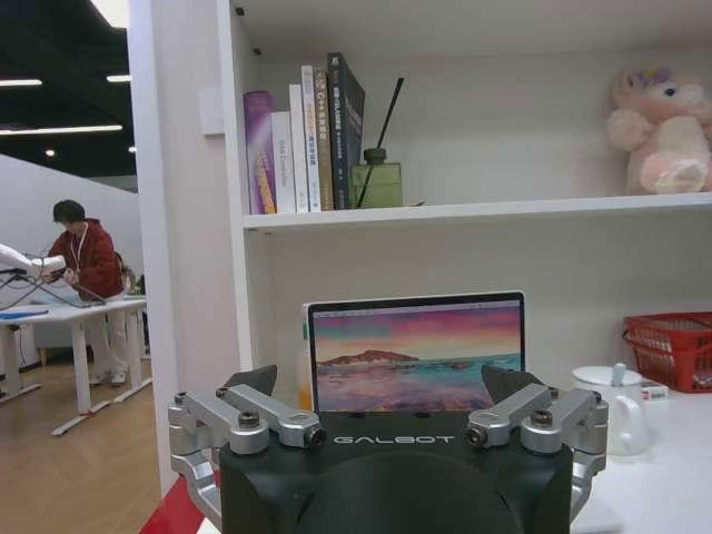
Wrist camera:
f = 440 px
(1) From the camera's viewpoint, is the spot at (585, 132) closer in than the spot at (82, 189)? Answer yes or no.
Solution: yes
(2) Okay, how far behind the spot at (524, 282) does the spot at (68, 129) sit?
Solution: The spot at (68, 129) is 392.9 centimetres farther back.
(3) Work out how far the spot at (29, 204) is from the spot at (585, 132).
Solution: Straight line: 509.5 centimetres.
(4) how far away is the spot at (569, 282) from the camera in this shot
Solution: The spot at (569, 282) sits about 92.3 centimetres away.
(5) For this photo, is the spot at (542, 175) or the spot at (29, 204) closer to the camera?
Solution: The spot at (542, 175) is nearer the lens.
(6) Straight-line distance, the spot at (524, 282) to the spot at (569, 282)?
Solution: Around 9.6 centimetres, point to point.
